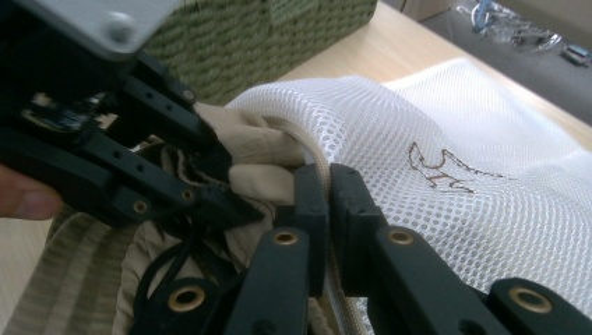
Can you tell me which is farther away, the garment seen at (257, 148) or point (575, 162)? point (575, 162)
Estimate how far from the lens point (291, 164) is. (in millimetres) 120
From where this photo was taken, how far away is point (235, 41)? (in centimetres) 28.5
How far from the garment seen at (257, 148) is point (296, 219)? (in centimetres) 5.1
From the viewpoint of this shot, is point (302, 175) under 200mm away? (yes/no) Yes
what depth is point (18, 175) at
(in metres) 0.112
